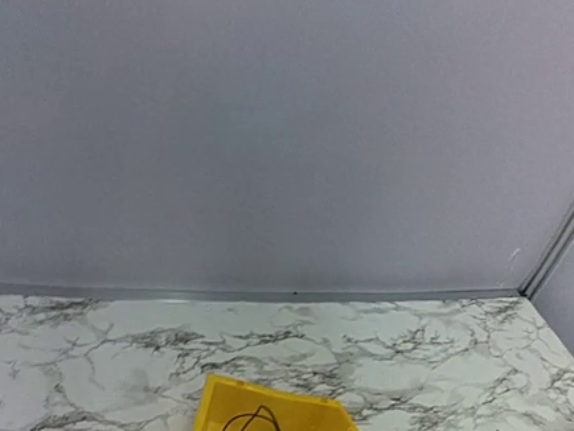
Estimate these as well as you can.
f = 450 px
Prompt: Give me the direct distance from the spot at (296, 242) to the spot at (270, 21).
[1] 31.3 cm [2] 16.2 cm
Response: [1] 31.3 cm

Prompt: Kindly provide the distance between the spot at (283, 343) and the spot at (300, 356).
[1] 10.3 cm [2] 5.6 cm [3] 1.7 cm [4] 3.0 cm
Response: [4] 3.0 cm

Prompt: Tell me the distance from the camera to the spot at (316, 159).
[1] 57.8 cm [2] 29.4 cm
Response: [1] 57.8 cm

Prompt: What's the length of the vector from the spot at (316, 159) to the spot at (285, 242)?
[1] 13.4 cm [2] 6.0 cm [3] 9.0 cm [4] 4.0 cm
Response: [1] 13.4 cm

Prompt: Compared with the spot at (283, 343), is the spot at (270, 21) closer to the camera?
[1] No [2] Yes
Response: [2] Yes

Prompt: I want to know how far the spot at (300, 356) is from the camera.
[1] 18.2 cm [2] 57.9 cm [3] 32.4 cm [4] 103.3 cm
Response: [2] 57.9 cm

Prompt: Looking at this photo, what's the depth of the spot at (285, 242)?
[1] 37.4 cm [2] 64.0 cm
Response: [2] 64.0 cm

